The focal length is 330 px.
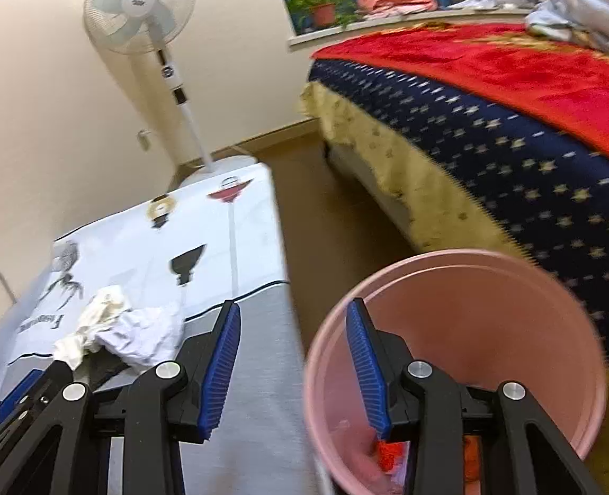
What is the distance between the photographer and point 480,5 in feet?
4.425

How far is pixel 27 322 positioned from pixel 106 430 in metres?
0.539

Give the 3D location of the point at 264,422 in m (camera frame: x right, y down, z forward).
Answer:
(-0.028, 0.128, 0.212)

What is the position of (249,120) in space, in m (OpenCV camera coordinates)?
(-0.266, -0.618, 1.494)

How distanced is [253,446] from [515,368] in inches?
11.23

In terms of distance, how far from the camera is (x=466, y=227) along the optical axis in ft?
1.177

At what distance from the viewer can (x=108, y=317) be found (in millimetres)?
309

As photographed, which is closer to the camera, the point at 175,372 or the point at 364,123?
the point at 175,372

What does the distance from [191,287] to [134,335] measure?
0.096 meters

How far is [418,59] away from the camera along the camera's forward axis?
1.448 feet

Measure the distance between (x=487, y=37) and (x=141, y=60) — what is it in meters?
1.418

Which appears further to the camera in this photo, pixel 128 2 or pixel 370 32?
pixel 370 32

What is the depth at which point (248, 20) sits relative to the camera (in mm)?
1209

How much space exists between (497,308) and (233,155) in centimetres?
143.7

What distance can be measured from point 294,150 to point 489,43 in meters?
1.128

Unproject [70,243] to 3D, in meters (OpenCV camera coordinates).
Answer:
(-0.475, -0.001, 0.540)

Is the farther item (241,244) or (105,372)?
(241,244)

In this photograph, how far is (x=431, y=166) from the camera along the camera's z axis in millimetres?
393

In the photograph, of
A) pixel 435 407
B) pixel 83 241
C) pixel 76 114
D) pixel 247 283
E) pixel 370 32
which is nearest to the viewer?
pixel 435 407

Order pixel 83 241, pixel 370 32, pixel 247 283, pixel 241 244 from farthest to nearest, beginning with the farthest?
pixel 370 32 → pixel 83 241 → pixel 241 244 → pixel 247 283

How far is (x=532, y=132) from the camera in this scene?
0.218 metres

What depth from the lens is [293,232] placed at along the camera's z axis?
1044 millimetres

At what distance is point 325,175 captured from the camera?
126.5cm
